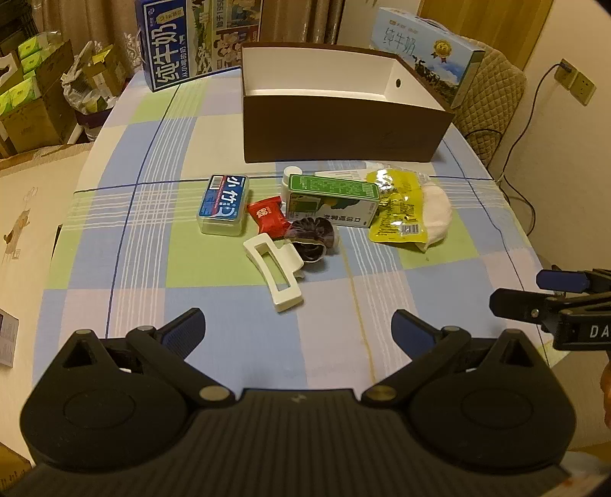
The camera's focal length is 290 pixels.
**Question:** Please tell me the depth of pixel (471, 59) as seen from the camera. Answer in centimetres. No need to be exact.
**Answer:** 46 cm

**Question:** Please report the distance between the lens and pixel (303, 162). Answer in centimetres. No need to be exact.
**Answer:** 44 cm

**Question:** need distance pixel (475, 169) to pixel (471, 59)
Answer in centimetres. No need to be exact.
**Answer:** 27 cm

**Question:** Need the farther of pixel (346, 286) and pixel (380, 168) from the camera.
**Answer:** pixel (380, 168)

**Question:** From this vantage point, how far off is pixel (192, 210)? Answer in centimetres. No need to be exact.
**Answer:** 37 cm

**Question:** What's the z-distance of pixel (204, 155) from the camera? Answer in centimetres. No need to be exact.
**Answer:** 43 cm

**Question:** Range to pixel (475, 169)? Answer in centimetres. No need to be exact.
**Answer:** 51 cm

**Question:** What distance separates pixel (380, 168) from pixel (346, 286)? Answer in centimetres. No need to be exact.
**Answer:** 20 cm

